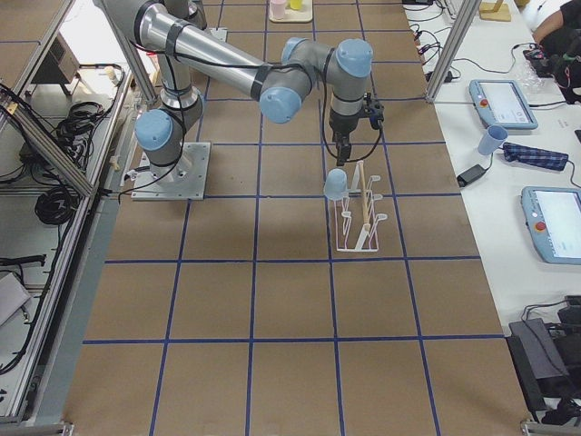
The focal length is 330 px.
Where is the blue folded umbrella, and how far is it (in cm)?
(544, 158), 130.6 cm
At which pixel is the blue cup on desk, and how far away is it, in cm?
(494, 135), 131.0 cm
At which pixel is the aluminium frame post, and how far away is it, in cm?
(465, 20), 110.1 cm
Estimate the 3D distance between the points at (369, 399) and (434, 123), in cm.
104.4
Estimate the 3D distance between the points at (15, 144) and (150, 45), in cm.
206.9
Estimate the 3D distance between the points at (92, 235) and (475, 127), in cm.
212.9
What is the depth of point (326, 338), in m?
0.950
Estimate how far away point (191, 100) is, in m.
1.066
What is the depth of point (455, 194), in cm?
118.2
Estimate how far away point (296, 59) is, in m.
0.699
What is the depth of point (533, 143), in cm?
139.6
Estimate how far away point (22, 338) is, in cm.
157.6
